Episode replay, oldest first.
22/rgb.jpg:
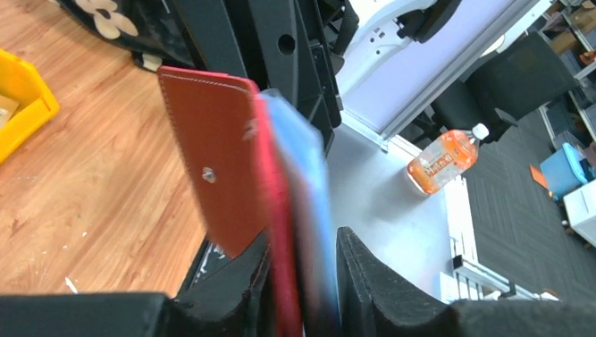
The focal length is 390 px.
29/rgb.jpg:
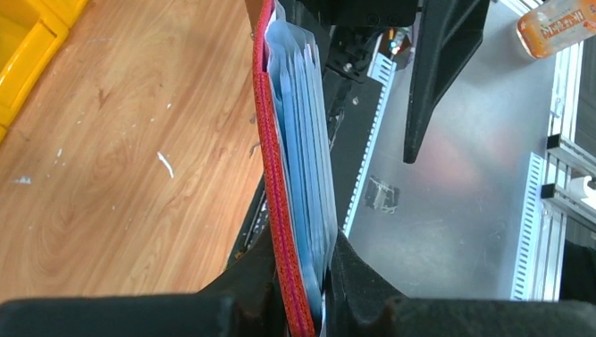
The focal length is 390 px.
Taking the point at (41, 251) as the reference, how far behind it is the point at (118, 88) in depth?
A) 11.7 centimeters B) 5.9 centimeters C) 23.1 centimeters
B)
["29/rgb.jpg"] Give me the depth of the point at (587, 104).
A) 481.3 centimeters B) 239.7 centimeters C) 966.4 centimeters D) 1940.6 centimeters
B)
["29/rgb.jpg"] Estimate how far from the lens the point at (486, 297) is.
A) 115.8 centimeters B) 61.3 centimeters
B)
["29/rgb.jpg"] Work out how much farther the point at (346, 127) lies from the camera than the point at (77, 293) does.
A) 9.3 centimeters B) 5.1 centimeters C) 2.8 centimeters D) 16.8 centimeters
D)
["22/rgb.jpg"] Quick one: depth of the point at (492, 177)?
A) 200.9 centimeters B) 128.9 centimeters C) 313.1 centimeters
C)
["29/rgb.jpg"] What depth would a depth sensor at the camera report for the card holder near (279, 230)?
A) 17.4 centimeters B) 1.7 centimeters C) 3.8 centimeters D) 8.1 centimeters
D)
